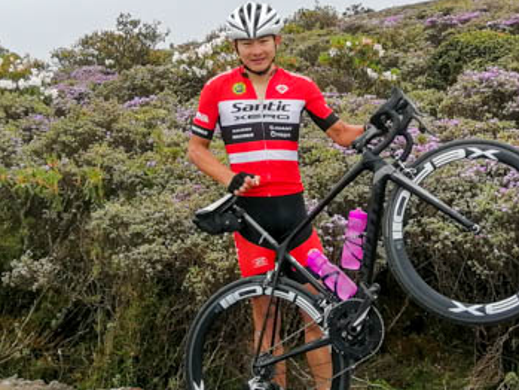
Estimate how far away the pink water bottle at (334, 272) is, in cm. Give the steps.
Edges: (308, 251), (353, 296)
True size: about 34.0 cm
Size in pixels = sqrt((353 - 308)^2 + (296 - 251)^2) = 64 px
Focal length: about 880 px
Distance = focal length * true size / size in pixels = 880 * 34.0 / 64 = 467.5 cm
